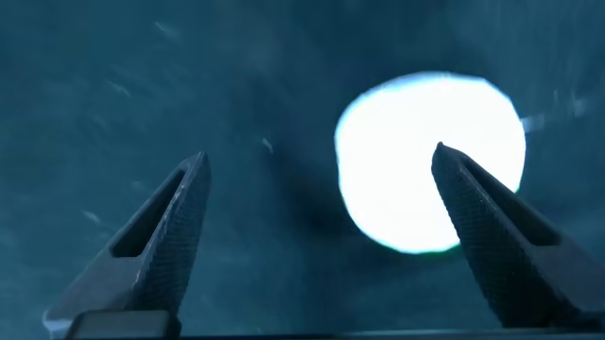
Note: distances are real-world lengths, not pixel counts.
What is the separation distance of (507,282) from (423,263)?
164mm

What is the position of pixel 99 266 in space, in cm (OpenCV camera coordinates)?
(-4.7, 2.3, 7.2)

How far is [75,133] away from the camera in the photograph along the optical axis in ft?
0.594

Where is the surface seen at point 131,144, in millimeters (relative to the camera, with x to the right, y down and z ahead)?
(-100, -15, 185)

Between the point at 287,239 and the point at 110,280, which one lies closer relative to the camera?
the point at 110,280

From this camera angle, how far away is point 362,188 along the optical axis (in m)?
0.165

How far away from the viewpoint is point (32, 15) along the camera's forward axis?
0.157 metres

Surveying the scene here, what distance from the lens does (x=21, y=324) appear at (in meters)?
0.230

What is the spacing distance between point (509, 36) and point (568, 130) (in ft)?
0.264

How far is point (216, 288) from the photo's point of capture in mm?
229

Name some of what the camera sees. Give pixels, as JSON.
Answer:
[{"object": "lid", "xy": [426, 159]}]

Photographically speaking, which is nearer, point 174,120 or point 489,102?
point 489,102

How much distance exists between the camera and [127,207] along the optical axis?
0.657 feet

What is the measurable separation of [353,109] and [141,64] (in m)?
0.124

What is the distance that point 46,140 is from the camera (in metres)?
0.182

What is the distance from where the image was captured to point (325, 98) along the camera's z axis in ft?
0.596

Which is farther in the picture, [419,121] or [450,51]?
[450,51]

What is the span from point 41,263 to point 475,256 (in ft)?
0.873
